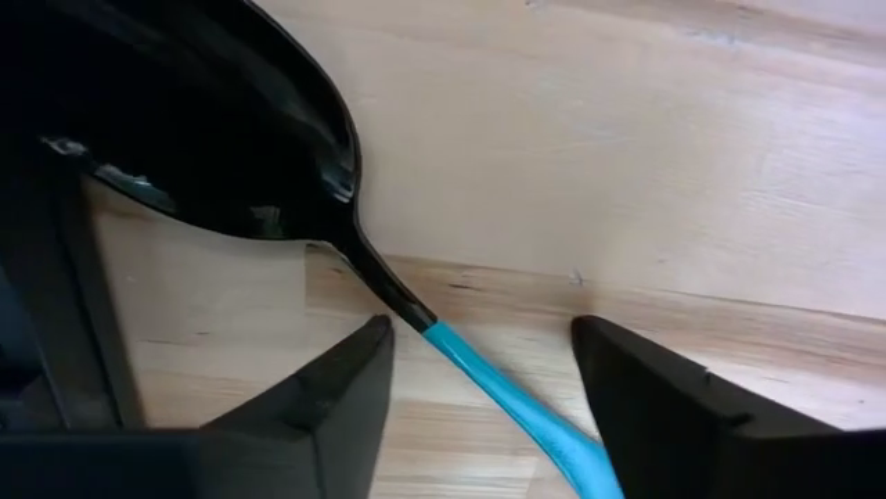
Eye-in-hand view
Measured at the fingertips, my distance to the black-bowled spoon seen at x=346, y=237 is 4.2 cm.
